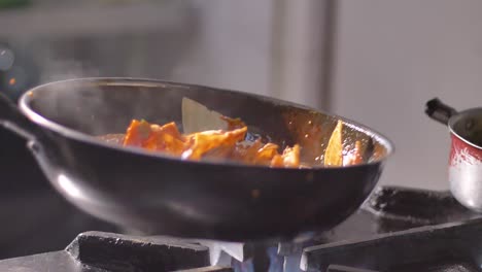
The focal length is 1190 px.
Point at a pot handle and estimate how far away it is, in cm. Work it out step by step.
Pixel: (439, 110)
Opposite edges: (425, 104), (452, 115)
Apparent size = √((452 − 425)² + (115 − 104)²) = 29 px
Physical size ≈ 2.9 cm
Depth = focal length × physical size ÷ apparent size = 1190 × 2.9 ÷ 29 = 119.0 cm
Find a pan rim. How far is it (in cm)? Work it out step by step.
Pixel: (173, 158)
Opposite edges: (19, 105), (392, 148)
Apparent size = √((392 − 19)² + (148 − 105)²) = 375 px
Physical size ≈ 26.6 cm
Depth = focal length × physical size ÷ apparent size = 1190 × 26.6 ÷ 375 = 84.4 cm
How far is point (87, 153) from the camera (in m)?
0.825
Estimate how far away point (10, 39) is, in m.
1.733
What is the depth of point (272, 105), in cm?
98.9
